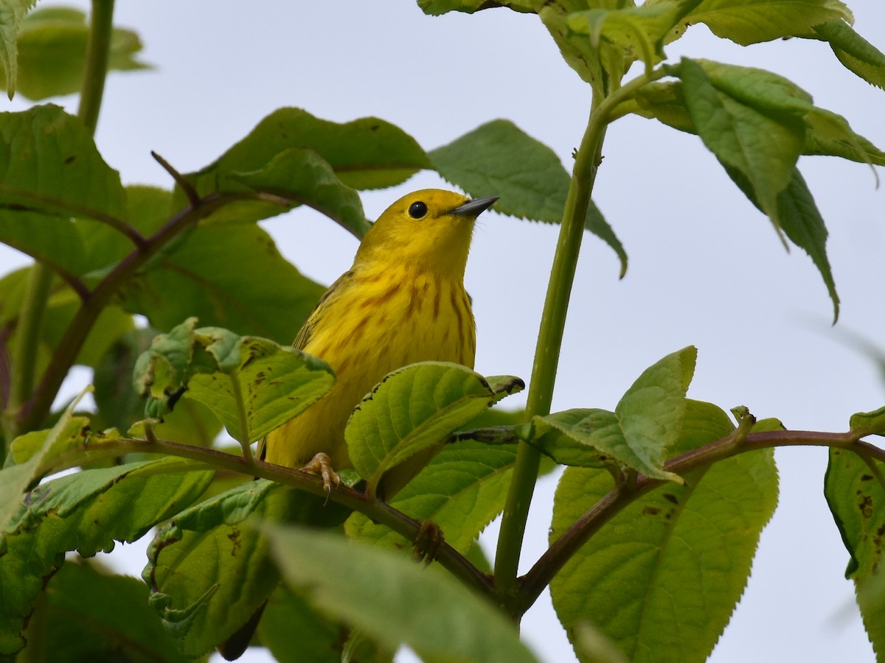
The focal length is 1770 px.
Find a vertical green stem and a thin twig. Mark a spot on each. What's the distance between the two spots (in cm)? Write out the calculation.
Vertical green stem: pixel (557, 330), depth ≈ 31.6 cm
Thin twig: pixel (178, 180), depth ≈ 41.0 cm
Difference in the image plane ≈ 8.9 cm
Depth difference = 41.0 - 31.6 = 9.4 cm
Distance = √(difference in the image plane² + depth difference²) = √(8.9² + 9.4²) = 12.9 cm
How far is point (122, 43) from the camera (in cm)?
49.2
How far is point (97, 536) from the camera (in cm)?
32.6
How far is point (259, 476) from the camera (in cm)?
30.8
